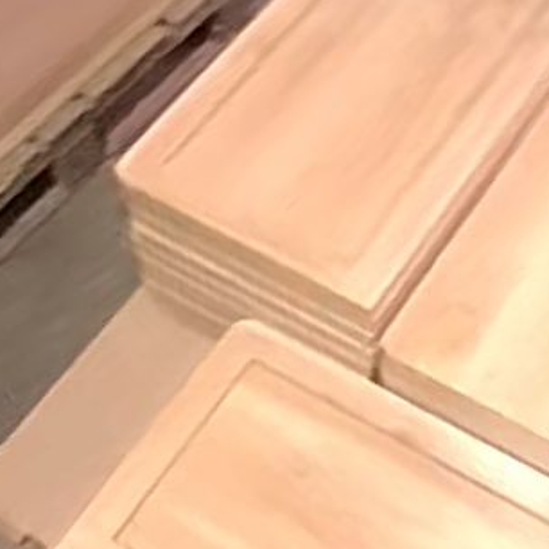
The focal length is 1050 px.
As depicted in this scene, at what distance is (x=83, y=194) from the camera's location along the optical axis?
5.993 ft

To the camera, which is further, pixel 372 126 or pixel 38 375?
pixel 38 375

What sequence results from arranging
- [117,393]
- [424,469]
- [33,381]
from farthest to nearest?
[33,381]
[117,393]
[424,469]

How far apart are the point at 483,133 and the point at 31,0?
734 millimetres

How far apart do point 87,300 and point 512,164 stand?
756 mm

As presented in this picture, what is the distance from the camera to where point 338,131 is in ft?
4.42

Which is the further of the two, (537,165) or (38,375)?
(38,375)

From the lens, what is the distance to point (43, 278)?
1782 mm

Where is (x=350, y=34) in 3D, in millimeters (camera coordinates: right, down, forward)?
(104, -324, 1443)

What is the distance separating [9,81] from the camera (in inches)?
65.66

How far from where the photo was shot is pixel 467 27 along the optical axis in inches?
56.86

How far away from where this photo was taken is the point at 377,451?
1282 millimetres

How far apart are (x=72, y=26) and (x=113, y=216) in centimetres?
31.8

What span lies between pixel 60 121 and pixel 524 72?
786mm

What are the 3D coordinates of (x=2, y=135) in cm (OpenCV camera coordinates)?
(-42.9, -21.8, 170.0)

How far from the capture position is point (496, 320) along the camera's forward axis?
1.24m

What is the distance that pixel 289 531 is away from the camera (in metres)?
1.23

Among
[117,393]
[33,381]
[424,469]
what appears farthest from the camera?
[33,381]

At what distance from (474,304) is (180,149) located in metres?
0.42

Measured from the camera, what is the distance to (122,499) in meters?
1.25

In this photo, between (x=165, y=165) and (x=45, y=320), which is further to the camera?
(x=45, y=320)

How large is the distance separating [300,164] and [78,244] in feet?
1.98

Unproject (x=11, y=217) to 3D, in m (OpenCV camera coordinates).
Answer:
(-0.434, -0.092, 1.769)
